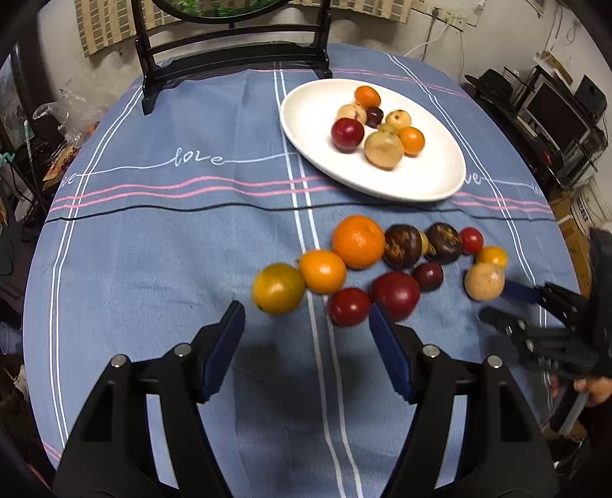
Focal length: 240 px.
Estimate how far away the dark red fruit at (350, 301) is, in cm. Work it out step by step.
Actual span ≈ 2.9 cm
Edge pixels: (350, 287), (350, 326)
Span in pixels = 326 − 287 = 39 px
Distance = focal length × actual span / span in pixels = 240 × 2.9 / 39 = 17.8 cm
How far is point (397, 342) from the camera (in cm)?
8.1
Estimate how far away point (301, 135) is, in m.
0.256
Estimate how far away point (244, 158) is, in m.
0.252
